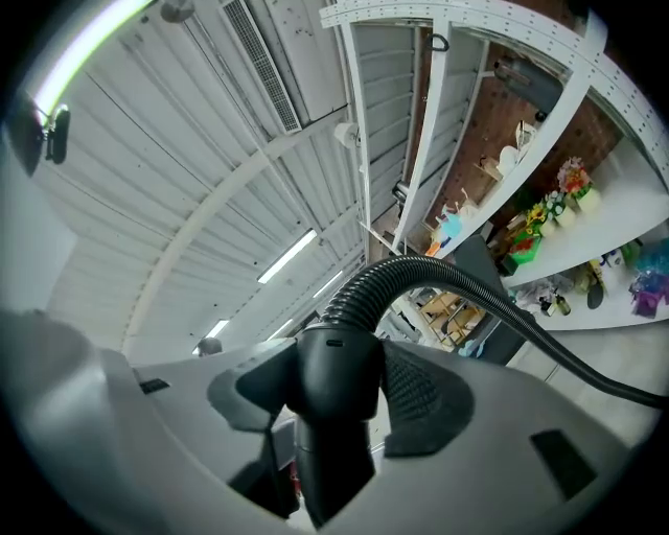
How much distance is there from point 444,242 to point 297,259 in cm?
290.3

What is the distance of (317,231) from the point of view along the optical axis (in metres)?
3.237

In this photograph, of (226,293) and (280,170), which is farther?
(226,293)

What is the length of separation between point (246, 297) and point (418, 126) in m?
3.909

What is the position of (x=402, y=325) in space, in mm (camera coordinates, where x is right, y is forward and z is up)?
(1190, 2617, -1104)

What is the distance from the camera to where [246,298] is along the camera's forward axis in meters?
3.126

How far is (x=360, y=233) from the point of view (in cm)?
480.2

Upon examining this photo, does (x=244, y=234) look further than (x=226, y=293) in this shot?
No

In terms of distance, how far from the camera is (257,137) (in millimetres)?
1275

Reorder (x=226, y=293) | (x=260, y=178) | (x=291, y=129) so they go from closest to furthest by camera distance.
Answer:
1. (x=291, y=129)
2. (x=260, y=178)
3. (x=226, y=293)

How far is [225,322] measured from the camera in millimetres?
2390

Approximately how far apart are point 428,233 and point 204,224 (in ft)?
9.203

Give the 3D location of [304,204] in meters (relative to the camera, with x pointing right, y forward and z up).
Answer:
(-0.527, 2.463, 0.985)

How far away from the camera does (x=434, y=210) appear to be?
166.5 centimetres

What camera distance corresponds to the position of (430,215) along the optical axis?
1.783 m

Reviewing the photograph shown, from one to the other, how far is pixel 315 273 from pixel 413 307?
3015 millimetres

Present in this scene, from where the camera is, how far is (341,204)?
121.88 inches

